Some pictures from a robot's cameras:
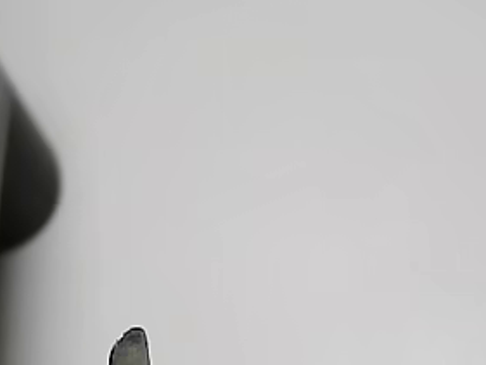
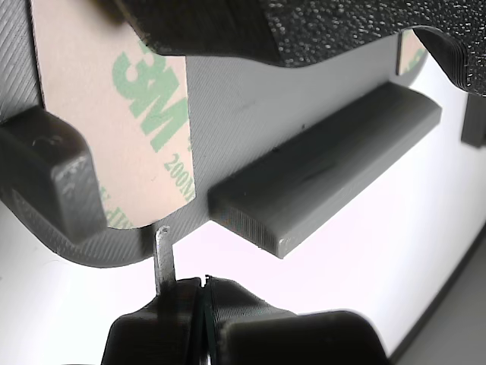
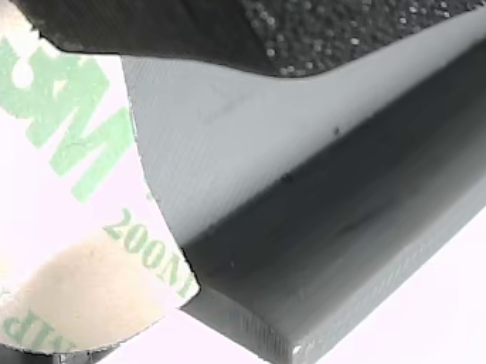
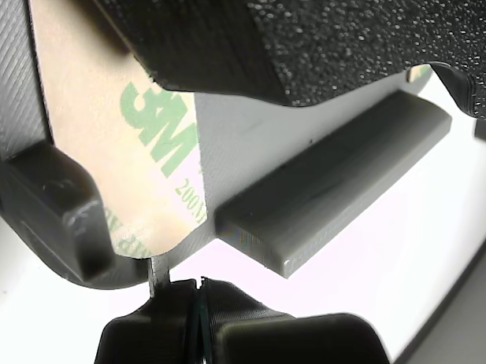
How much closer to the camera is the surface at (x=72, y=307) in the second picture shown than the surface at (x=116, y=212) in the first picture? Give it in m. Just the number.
0.184

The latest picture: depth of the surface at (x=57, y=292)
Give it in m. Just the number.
0.141

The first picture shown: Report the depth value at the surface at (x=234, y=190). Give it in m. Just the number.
0.323

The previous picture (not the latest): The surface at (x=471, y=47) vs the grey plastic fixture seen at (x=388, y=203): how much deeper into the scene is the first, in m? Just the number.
0.035

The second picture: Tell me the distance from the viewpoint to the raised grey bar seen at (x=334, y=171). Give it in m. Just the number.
0.128

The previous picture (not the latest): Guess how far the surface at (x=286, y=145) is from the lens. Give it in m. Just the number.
0.138

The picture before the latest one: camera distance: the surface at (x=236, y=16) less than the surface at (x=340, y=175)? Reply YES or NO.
YES.

